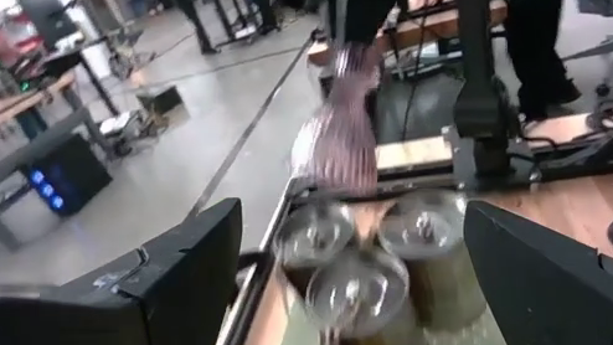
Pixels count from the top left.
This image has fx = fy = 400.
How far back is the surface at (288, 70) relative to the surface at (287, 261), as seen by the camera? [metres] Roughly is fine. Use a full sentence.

Depth-wise, the surface at (288, 70) exceeds the surface at (287, 261) by 4.3 meters.

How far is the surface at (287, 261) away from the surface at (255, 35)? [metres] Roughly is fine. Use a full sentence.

The 3D distance between the surface at (287, 261) and the surface at (255, 35) comes to 6.5 meters.

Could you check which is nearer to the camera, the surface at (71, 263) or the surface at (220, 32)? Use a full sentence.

In the depth comparison of the surface at (71, 263) and the surface at (220, 32), the closer one is the surface at (71, 263).

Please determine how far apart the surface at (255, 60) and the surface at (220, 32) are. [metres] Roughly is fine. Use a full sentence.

A string stretched from the surface at (255, 60) to the surface at (220, 32) would measure 1.4 meters.

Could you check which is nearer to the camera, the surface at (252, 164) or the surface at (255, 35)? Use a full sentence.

For the surface at (252, 164) versus the surface at (255, 35), closer to the camera is the surface at (252, 164).

